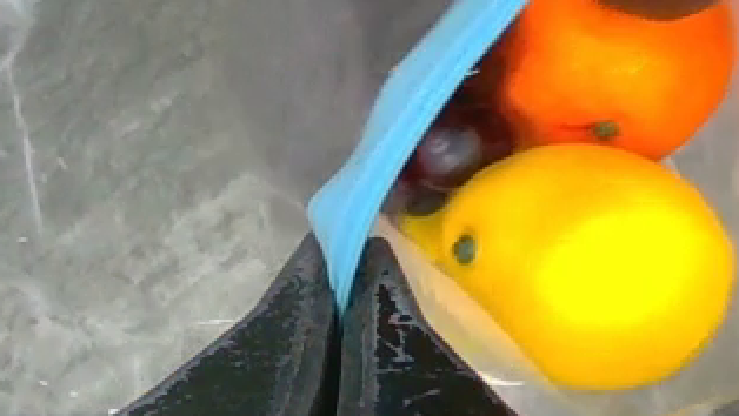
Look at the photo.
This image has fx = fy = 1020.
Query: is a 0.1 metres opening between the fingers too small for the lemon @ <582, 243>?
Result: no
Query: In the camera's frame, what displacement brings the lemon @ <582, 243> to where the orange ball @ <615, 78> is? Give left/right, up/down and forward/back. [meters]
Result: right: 0.01 metres / up: 0.04 metres / forward: 0.02 metres
